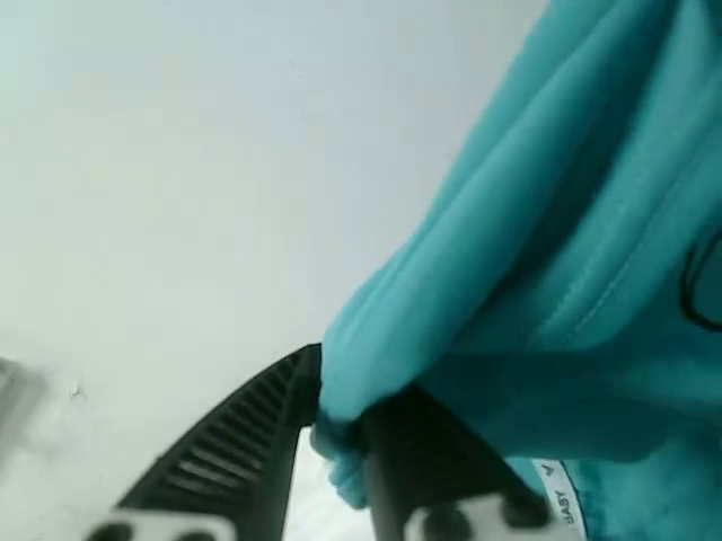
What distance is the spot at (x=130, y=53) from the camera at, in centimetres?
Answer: ~40.7cm
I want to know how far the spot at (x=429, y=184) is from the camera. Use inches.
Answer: ~18.0in
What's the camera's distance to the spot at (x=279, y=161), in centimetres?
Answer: ~44.1cm
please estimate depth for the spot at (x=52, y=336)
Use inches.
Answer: ~19.1in
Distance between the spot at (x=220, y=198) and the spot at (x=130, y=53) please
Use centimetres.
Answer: ~13.2cm
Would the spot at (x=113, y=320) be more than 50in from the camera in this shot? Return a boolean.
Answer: false
